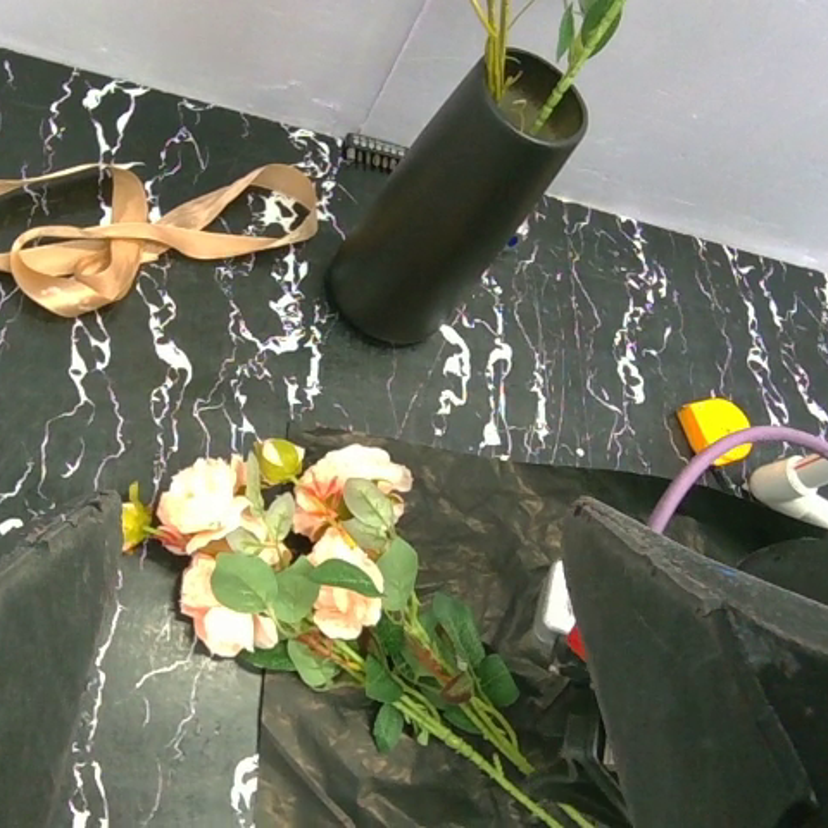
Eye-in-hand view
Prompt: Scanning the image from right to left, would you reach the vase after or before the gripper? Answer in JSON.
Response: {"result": "before"}

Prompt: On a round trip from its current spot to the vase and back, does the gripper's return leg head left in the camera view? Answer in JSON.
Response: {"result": "yes"}

